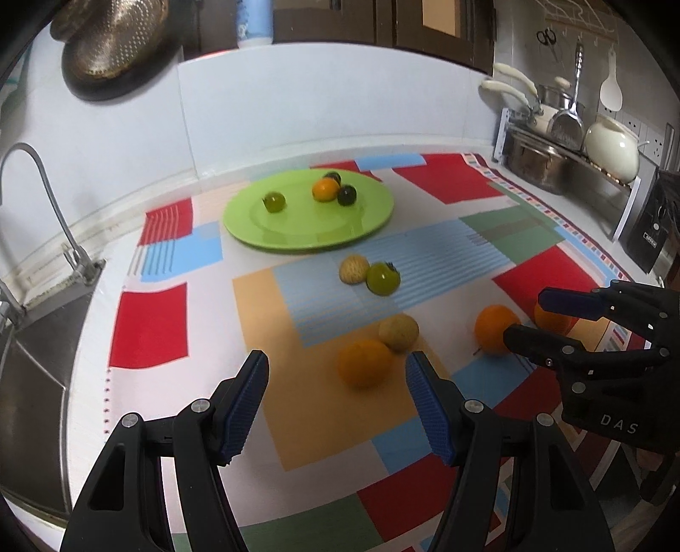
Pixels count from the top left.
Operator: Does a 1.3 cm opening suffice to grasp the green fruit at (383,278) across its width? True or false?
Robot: false
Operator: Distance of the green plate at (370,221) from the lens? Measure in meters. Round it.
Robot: Estimated at 0.29 m.
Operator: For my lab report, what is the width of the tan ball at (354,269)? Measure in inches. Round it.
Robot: Something like 1 in.
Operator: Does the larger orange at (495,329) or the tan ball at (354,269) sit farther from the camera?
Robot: The tan ball is the more distant one.
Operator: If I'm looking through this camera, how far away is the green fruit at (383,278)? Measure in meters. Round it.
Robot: Somewhere near 0.21 m.
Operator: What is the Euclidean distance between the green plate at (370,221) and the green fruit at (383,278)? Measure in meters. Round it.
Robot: About 0.10 m apart.
